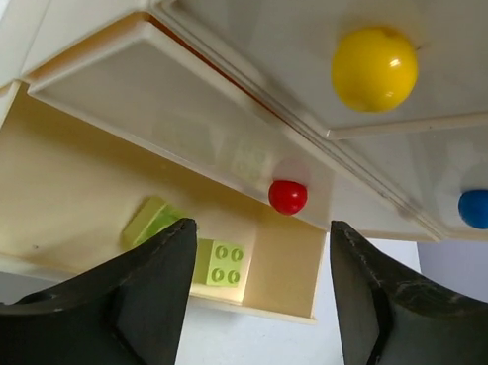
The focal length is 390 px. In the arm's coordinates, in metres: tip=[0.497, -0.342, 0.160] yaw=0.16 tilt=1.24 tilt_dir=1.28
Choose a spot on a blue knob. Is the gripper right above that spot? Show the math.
Blue knob: at (482, 206)
Where the gripper would land: (91, 230)
Gap right in the image ≈ 0.065 m
Gap up in the image ≈ 0.010 m
Image right, in the arm's axes = (cos(yaw), sin(yaw)) = (cos(0.16), sin(0.16)) = (0.987, 0.159)
Image up, in the arm's axes = (-sin(yaw), cos(yaw)) = (-0.159, 0.987)
Move = gap right × image right + gap up × image up = 0.065 × (0.987, 0.159) + 0.010 × (-0.159, 0.987) = (0.063, 0.020) m
New position = tip + move = (0.497, -0.342) + (0.063, 0.020) = (0.560, -0.322) m
Distance to move = √(0.063² + 0.020²) = 0.066 m
Lined up (within 0.02 m)? 0.066 ≥ 0.02, so no
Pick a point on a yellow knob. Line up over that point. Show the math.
Yellow knob: at (374, 62)
Where the gripper would land: (91, 230)
Gap right in the image ≈ -0.041 m, after correcting for the viewing angle (in raw pixels, the point is right of the landing spot)
Gap up in the image ≈ 0.033 m
Image right, in the arm's axes = (cos(yaw), sin(yaw)) = (cos(0.16), sin(0.16)) = (0.987, 0.159)
Image up, in the arm's axes = (-sin(yaw), cos(yaw)) = (-0.159, 0.987)
Move = gap right × image right + gap up × image up = -0.041 × (0.987, 0.159) + 0.033 × (-0.159, 0.987) = (-0.046, 0.026) m
New position = tip + move = (0.497, -0.342) + (-0.046, 0.026) = (0.451, -0.316) m
Distance to move = √((-0.046)² + 0.026²) = 0.053 m
Lined up already (within 0.02 m)? 0.053 ≥ 0.02, so no
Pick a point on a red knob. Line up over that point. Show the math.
Red knob: at (286, 195)
Where the gripper would land: (91, 230)
Gap right in the image ≈ 0.034 m
Gap up in the image ≈ 0.017 m
Image right, in the arm's axes = (cos(yaw), sin(yaw)) = (cos(0.16), sin(0.16)) = (0.987, 0.159)
Image up, in the arm's axes = (-sin(yaw), cos(yaw)) = (-0.159, 0.987)
Move = gap right × image right + gap up × image up = 0.034 × (0.987, 0.159) + 0.017 × (-0.159, 0.987) = (0.031, 0.022) m
New position = tip + move = (0.497, -0.342) + (0.031, 0.022) = (0.528, -0.320) m
Distance to move = √(0.031² + 0.022²) = 0.038 m
Lined up already (within 0.02 m)? 0.038 ≥ 0.02, so no
